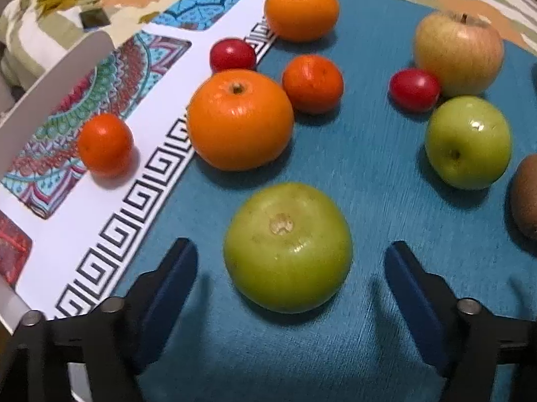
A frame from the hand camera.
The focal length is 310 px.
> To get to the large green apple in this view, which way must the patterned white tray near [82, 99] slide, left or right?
right
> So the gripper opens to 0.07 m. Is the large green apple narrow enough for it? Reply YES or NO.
YES
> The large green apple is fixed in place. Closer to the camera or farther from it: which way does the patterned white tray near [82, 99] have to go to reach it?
closer
